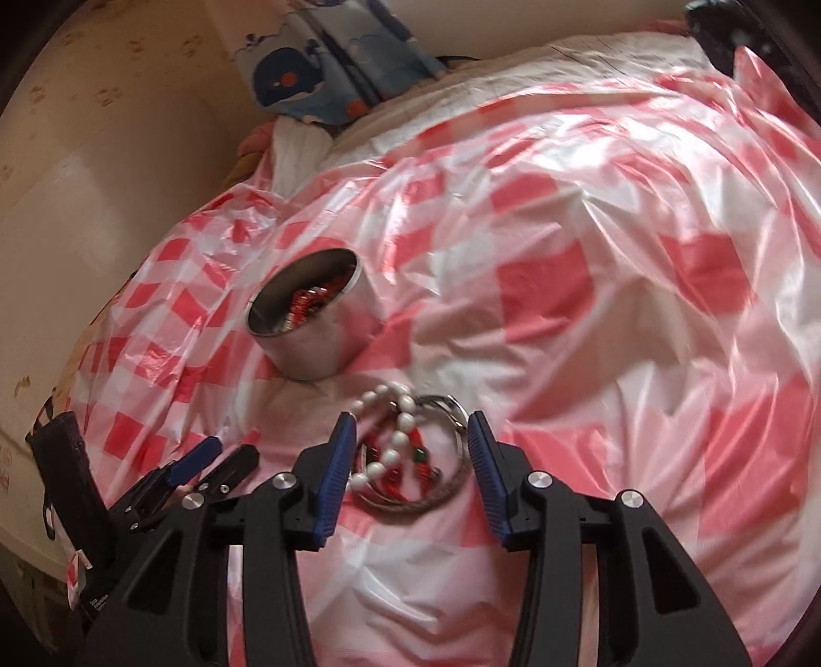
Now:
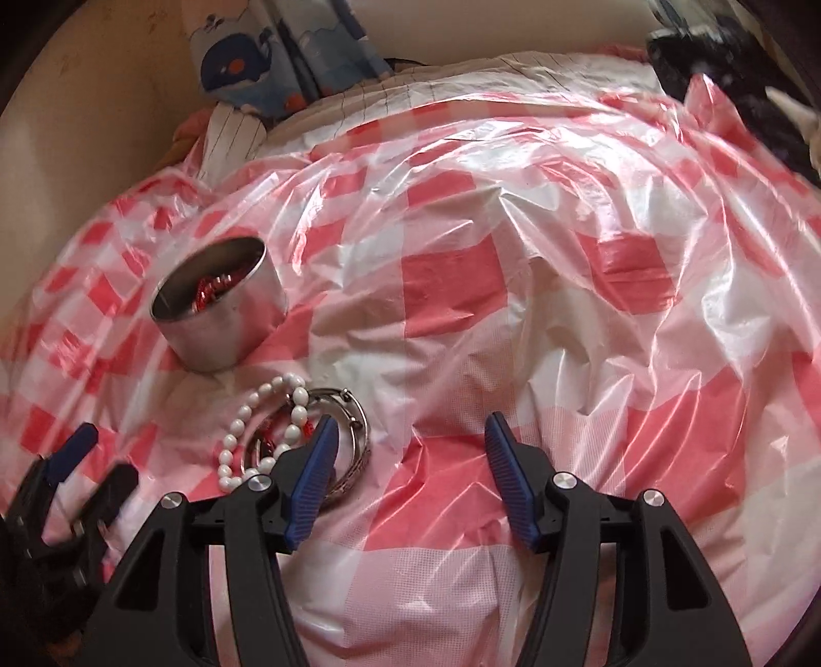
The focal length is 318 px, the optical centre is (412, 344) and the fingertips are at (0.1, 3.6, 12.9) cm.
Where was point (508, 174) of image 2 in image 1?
[586, 173]
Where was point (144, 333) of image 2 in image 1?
[237, 344]
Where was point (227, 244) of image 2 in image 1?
[316, 257]
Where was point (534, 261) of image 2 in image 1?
[621, 265]
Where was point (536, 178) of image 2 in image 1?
[614, 176]
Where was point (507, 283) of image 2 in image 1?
[597, 288]
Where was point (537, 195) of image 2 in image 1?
[617, 195]
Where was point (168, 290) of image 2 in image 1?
[261, 304]
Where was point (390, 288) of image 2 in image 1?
[487, 296]
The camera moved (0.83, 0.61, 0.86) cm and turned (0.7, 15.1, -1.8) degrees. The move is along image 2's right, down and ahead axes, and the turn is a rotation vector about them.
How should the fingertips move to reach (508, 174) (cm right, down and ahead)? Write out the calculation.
Match in image 1: (586, 173)
Lens distortion: too large to triangulate
Estimated depth ≈ 20.7 cm
Right of the camera ≈ 7.3 cm
Down from the camera ≈ -12.9 cm
Offset = (right, down, depth) - fingertips = (7.3, -12.9, 20.7) - (0.1, 3.6, 12.9) = (7.2, -16.5, 7.8) cm
Between the fingers? no
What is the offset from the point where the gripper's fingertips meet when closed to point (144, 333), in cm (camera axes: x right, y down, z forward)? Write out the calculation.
Match in image 1: (237, 344)
Lens distortion: too large to triangulate
Estimated depth ≈ 20.8 cm
Right of the camera ≈ -24.0 cm
Down from the camera ≈ -1.0 cm
Offset = (right, down, depth) - fingertips = (-24.0, -1.0, 20.8) - (0.1, 3.6, 12.9) = (-24.1, -4.6, 7.9) cm
Between the fingers? no
